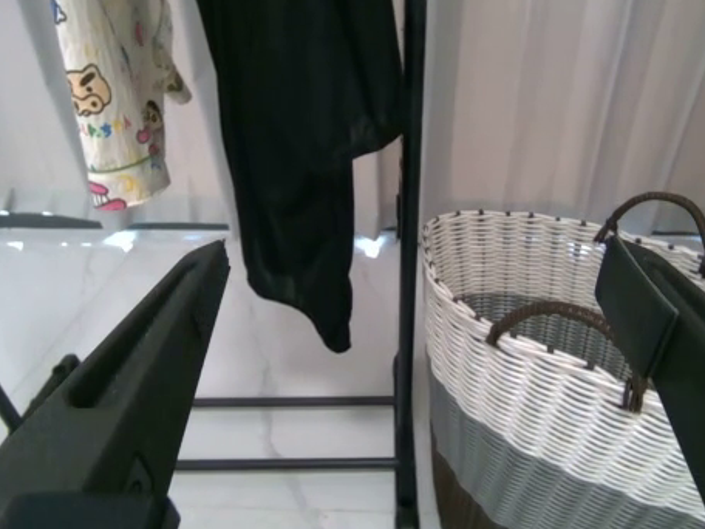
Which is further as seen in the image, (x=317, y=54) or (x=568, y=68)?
(x=568, y=68)

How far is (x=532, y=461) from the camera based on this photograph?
53.6 cm

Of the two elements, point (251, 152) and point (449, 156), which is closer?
point (251, 152)

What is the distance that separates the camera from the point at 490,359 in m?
0.518

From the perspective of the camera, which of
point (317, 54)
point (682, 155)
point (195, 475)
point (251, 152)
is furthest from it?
point (682, 155)

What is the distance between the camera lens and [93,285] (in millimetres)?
1401

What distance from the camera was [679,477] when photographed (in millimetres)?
453

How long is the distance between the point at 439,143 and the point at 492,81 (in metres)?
0.212

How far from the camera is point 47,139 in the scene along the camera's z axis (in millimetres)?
1502

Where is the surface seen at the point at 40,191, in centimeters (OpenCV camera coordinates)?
(-98.5, -23.3, 162.4)

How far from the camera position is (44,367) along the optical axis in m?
1.147

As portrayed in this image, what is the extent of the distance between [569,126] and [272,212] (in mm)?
1031

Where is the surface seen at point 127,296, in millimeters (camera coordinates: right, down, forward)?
(-596, 85, 1356)

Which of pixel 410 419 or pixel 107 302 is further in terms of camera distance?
pixel 107 302

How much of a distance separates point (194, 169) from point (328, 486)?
41.35 inches

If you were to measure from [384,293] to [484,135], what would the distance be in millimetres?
517

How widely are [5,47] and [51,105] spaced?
0.168 meters

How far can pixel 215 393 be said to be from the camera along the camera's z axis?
106.6 cm

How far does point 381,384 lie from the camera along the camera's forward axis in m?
1.071

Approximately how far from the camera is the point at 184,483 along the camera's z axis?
888mm

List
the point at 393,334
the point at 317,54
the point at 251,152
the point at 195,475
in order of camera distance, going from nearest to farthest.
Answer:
the point at 317,54 < the point at 251,152 < the point at 195,475 < the point at 393,334

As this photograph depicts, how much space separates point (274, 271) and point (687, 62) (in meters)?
1.185

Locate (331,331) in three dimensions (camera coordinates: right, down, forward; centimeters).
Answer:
(-2.9, 9.4, 70.4)
